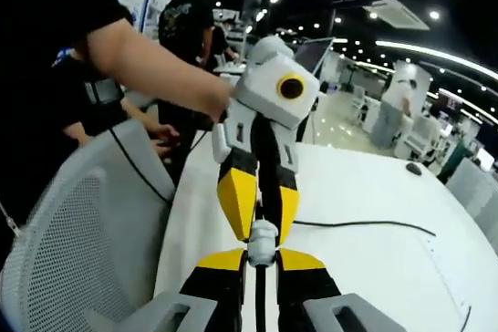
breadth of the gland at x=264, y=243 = 1.6cm
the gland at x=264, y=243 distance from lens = 11.0cm
